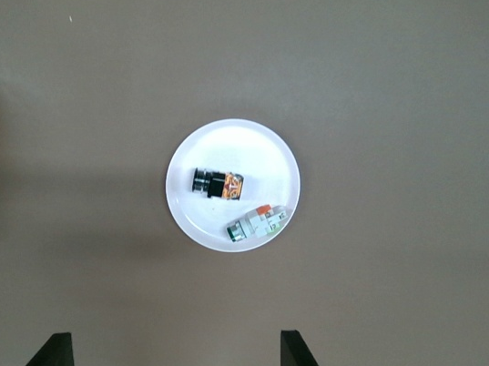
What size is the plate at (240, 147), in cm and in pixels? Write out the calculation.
True size ~ 18.6 cm
Edges: (166, 185), (300, 185)
Size in the image = 300 - 166 = 134 px
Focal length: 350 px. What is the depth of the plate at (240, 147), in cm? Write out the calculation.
Distance = focal length * true size / size in the image = 350 * 18.6 / 134 = 48.6 cm
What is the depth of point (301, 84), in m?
0.469
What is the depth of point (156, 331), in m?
0.556
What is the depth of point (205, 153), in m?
0.489
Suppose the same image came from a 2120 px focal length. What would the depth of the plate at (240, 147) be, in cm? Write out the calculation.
Distance = focal length * true size / size in the image = 2120 * 18.6 / 134 = 294.3 cm
